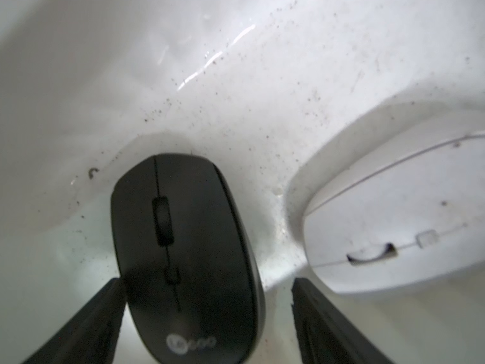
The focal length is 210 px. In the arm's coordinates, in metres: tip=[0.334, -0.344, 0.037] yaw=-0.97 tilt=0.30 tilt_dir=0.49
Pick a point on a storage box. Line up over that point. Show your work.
Storage box: at (213, 64)
Where the gripper would land: (212, 288)
Offset right in the picture ≈ 0.001 m
Offset up in the picture ≈ 0.090 m
Picture right, in the arm's axes = (cos(yaw), sin(yaw)) = (cos(-0.97), sin(-0.97)) = (0.565, -0.825)
Picture up, in the arm's axes = (-sin(yaw), cos(yaw)) = (0.825, 0.565)
Move = offset right × picture right + offset up × picture up = 0.001 × (0.565, -0.825) + 0.090 × (0.825, 0.565) = (0.075, 0.050) m
New position = tip + move = (0.334, -0.344) + (0.075, 0.050) = (0.409, -0.294) m
Length of the move = √(0.075² + 0.050²) = 0.090 m
Lined up already (within 0.02 m)? 0.090 ≥ 0.02, so no
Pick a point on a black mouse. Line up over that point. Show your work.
Black mouse: at (183, 256)
Where the gripper would land: (212, 288)
Offset right in the picture ≈ -0.012 m
Offset up in the picture ≈ 0.018 m
Picture right, in the arm's axes = (cos(yaw), sin(yaw)) = (cos(-0.97), sin(-0.97)) = (0.565, -0.825)
Picture up, in the arm's axes = (-sin(yaw), cos(yaw)) = (0.825, 0.565)
Move = offset right × picture right + offset up × picture up = -0.012 × (0.565, -0.825) + 0.018 × (0.825, 0.565) = (0.008, 0.020) m
New position = tip + move = (0.334, -0.344) + (0.008, 0.020) = (0.342, -0.324) m
Length of the move = √(0.008² + 0.020²) = 0.022 m
Lined up already (within 0.02 m)? 0.022 ≥ 0.02, so no
